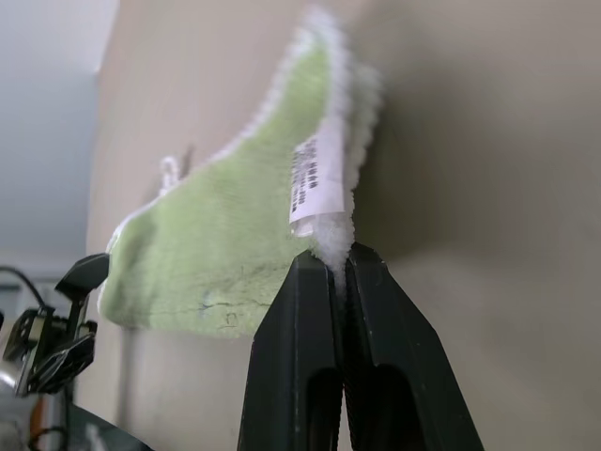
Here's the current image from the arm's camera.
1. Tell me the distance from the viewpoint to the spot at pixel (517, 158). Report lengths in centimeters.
Around 9.6 centimeters.
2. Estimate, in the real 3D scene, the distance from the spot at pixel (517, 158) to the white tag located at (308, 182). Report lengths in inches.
The distance is about 2.2 inches.
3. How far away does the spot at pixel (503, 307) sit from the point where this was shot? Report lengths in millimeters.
I'd estimate 97 millimeters.
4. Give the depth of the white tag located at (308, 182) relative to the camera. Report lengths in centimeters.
Depth: 9.3 centimeters.
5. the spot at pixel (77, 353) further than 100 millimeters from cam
Yep.
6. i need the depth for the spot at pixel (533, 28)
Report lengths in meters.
The depth is 0.097 meters.
